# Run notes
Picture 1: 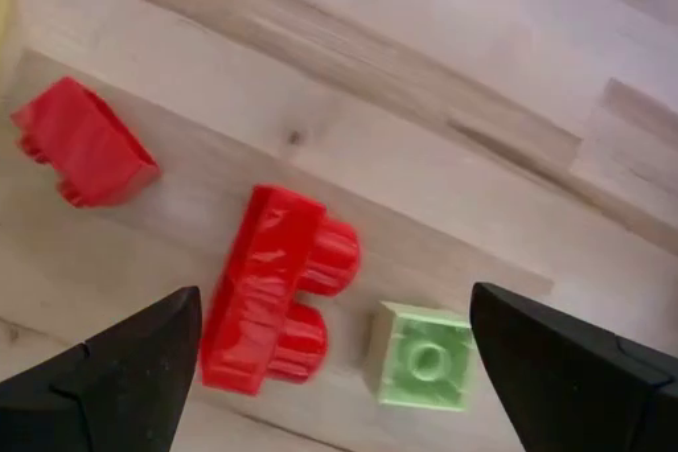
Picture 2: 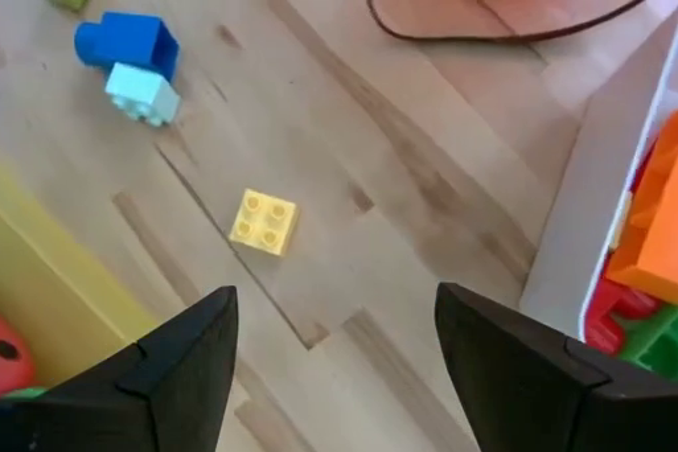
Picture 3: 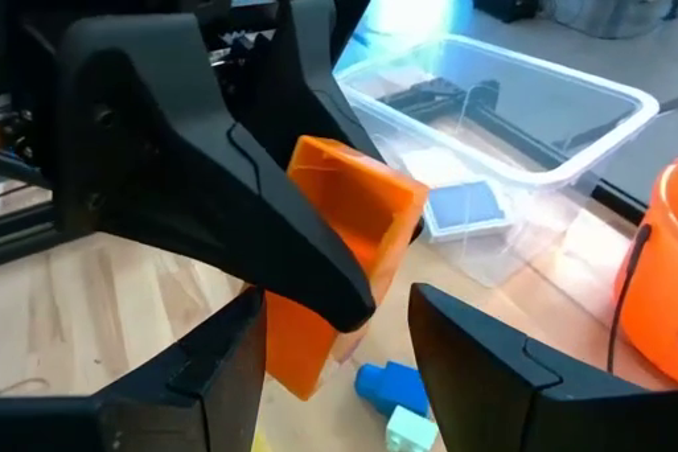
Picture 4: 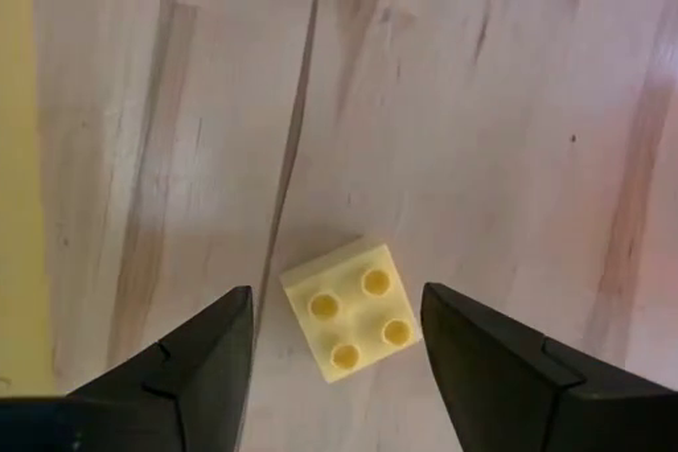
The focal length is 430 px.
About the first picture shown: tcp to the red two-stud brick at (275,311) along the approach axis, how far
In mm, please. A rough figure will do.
20mm

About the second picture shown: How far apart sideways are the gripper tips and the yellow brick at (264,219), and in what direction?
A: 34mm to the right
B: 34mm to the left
B

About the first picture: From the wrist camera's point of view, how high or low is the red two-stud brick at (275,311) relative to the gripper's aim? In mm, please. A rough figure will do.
12mm down

